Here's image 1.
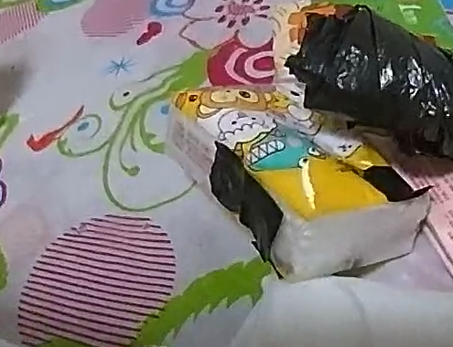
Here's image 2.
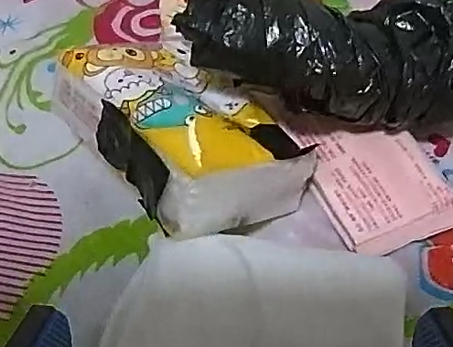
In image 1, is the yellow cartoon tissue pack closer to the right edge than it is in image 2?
Yes.
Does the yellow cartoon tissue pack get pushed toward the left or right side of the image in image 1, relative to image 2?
Right.
